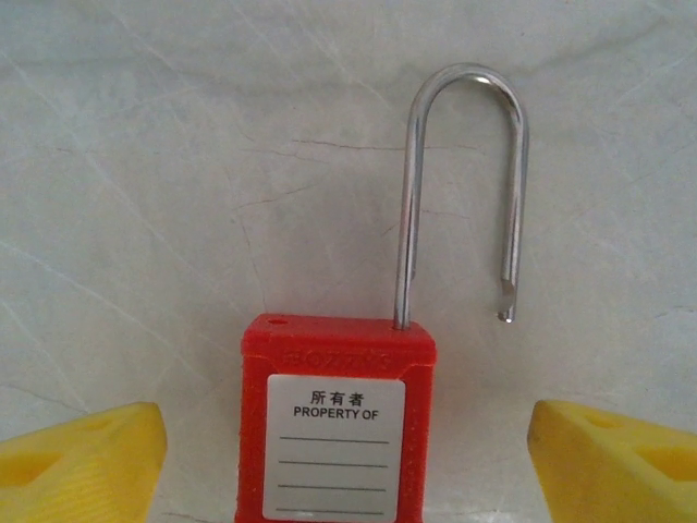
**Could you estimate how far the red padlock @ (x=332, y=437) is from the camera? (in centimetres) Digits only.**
8.4

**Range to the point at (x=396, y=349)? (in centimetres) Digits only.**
8.4

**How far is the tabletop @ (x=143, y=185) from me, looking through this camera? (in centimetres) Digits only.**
9.9

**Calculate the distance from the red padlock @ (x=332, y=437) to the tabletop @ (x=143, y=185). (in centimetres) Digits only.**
7.0

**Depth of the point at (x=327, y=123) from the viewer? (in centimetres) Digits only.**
9.9

